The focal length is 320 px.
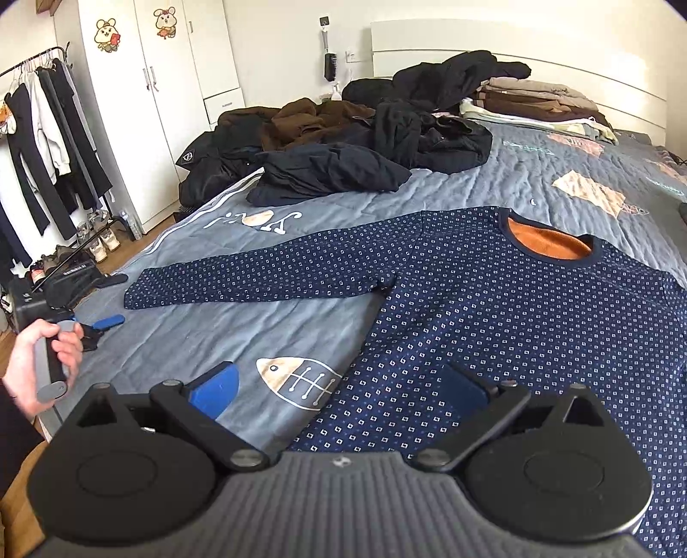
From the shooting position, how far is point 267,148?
1.095 m

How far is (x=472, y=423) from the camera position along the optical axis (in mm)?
69

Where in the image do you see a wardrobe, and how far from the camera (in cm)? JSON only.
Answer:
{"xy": [163, 86], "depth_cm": 147.5}

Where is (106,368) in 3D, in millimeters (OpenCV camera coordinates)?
(-325, 110, 349)

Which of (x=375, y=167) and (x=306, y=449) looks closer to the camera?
(x=306, y=449)

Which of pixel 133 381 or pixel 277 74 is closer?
pixel 133 381

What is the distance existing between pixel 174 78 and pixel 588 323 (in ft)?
7.559

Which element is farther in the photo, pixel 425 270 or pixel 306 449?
pixel 425 270

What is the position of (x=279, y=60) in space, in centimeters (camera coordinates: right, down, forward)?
(-41.4, -157.6, 177.0)

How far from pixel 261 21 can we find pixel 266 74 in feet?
1.435

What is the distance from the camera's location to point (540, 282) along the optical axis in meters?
0.358

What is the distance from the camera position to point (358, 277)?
0.398 metres

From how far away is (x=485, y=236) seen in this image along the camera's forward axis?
0.436 meters

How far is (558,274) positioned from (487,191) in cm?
29.3

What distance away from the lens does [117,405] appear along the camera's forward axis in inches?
2.67

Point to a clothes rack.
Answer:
(38, 142)

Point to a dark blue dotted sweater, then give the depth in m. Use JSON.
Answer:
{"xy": [507, 309], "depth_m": 0.340}

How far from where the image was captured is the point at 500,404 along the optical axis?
0.251 feet

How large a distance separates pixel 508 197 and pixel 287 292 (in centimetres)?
48.0

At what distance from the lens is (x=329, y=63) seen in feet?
5.360

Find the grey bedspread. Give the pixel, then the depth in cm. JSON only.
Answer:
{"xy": [206, 326], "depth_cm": 39.1}
